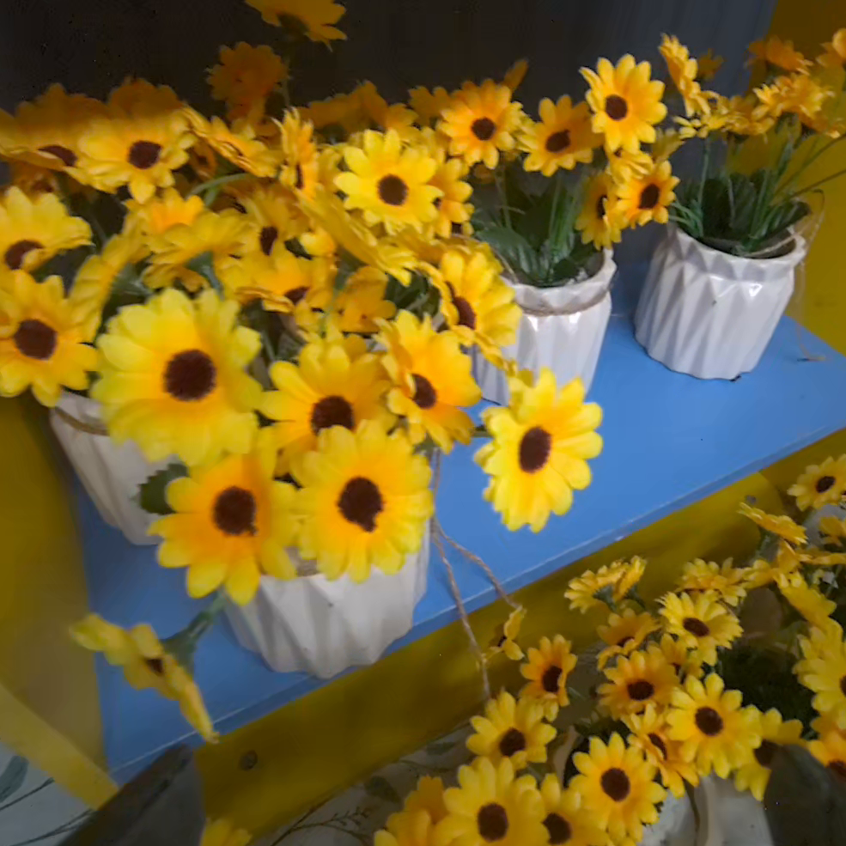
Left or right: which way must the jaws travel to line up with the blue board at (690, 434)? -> right
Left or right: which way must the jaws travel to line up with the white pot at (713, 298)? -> right
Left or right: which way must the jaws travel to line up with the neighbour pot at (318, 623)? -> left
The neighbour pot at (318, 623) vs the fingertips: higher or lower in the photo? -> higher
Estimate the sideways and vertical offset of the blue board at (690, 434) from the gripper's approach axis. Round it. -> right: 13 centimeters / down: 6 centimeters
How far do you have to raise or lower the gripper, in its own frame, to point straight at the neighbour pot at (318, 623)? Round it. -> down: 6 centimeters
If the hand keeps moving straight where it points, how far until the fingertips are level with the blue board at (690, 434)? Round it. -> 25 centimeters
